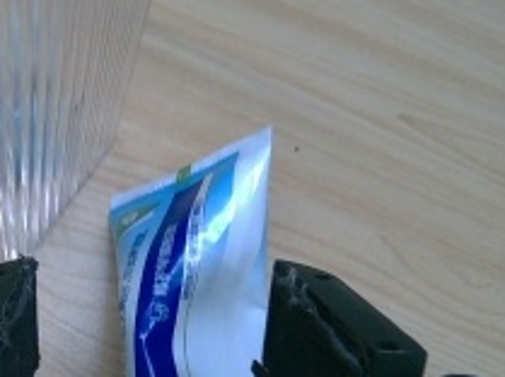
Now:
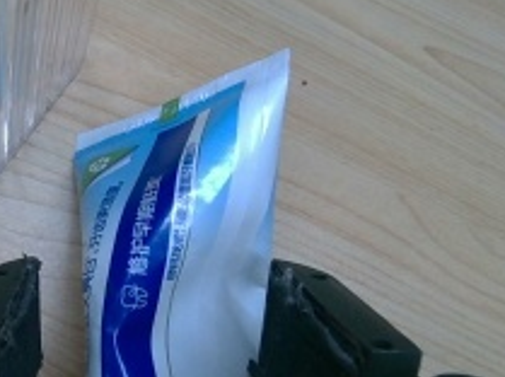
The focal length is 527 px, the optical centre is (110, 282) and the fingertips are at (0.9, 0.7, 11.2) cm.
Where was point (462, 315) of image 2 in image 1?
[442, 335]
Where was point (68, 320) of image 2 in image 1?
[108, 341]
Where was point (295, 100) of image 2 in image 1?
[289, 163]
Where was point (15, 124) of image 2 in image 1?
[64, 190]
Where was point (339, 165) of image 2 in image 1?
[328, 214]
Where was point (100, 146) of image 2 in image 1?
[129, 204]
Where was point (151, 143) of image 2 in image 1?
[169, 200]
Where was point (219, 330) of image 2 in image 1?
[227, 340]
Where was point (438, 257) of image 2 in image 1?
[418, 287]
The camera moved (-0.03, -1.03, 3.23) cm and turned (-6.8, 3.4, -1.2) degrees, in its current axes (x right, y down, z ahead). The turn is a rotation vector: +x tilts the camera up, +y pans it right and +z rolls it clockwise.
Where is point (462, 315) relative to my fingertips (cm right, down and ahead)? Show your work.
Match in image 1: (442, 335)
Lens distortion: small
Without the rotation = (442, 335) rotated by (6.8, -3.4, 1.2) degrees = (398, 278)
Disparity in x = 398 - 462 = -64 px
Pixels from centre = 398 - 110 = 288 px
Depth = (focal length × move right - pixels from centre × move ahead) / disparity = (527 × (-0.03) - 288 × 3.23) / (-64) = (-15.81 - 930.24) / (-64) = -946.05 / (-64) = 14.8 cm
Right of the camera = (x - centre x) × depth / focal length = (462 - 110) × 14.8 / 527 = 9.9 cm
Down from the camera = (y - centre y) × depth / focal length = (315 - 282) × 14.8 / 527 = 0.9 cm
From the fingertips = (right, down, depth) - fingertips = (9.9, 0.9, 14.8) - (0.9, 0.7, 11.2) = (9.0, 0.2, 3.6) cm
Would closing now pinch that exact spot? no
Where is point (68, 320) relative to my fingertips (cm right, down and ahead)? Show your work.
Match in image 1: (108, 341)
Lens distortion: small
Without the rotation = (108, 341) rotated by (6.8, -3.4, 1.2) degrees = (76, 278)
Disparity in y = 278 - 320 = -42 px
Pixels from centre = 278 - 282 = -4 px
Depth = (focal length × move down - pixels from centre × move ahead) / disparity = (527 × (-1.03) - (-4) × 3.23) / (-42) = (-542.81 - (-12.92)) / (-42) = -529.89 / (-42) = 12.6 cm
Right of the camera = (x - centre x) × depth / focal length = (68 - 110) × 12.6 / 527 = -1.0 cm
Down from the camera = (y - centre y) × depth / focal length = (320 - 282) × 12.6 / 527 = 0.9 cm
From the fingertips = (right, down, depth) - fingertips = (-1.0, 0.9, 12.6) - (0.9, 0.7, 11.2) = (-1.9, 0.2, 1.4) cm
Would closing now pinch that exact spot? maybe
